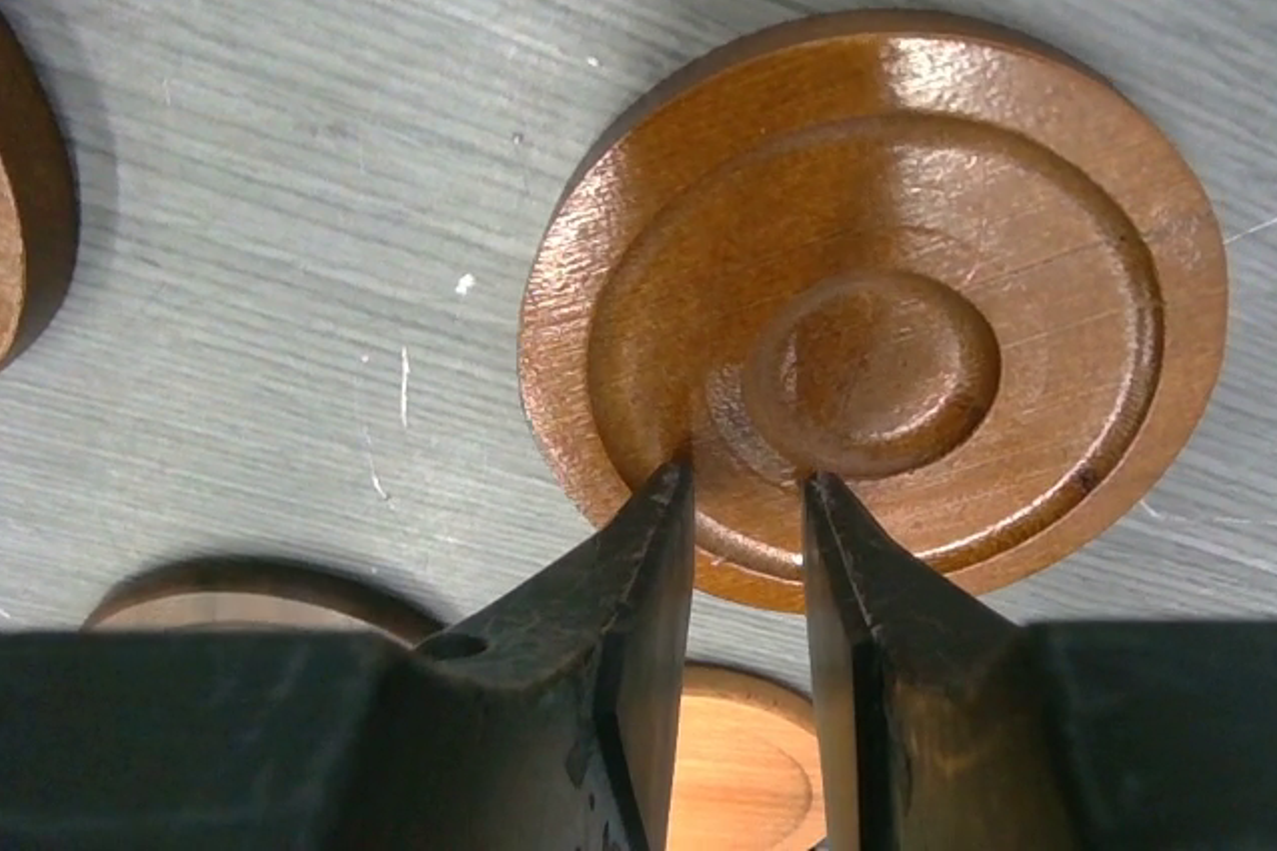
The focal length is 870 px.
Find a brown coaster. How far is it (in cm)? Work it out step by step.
Location: (875, 285)
Edges: (521, 341), (1224, 270)
Apparent span = sqrt((1224 - 521)**2 + (341 - 270)**2) = 707 px
Real span ~ 10.5 cm
Distance = focal length * real span / apparent span = 870 * 10.5 / 707 = 12.9 cm
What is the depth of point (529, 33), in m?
0.11
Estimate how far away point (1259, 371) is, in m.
0.15
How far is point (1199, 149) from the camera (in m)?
0.12
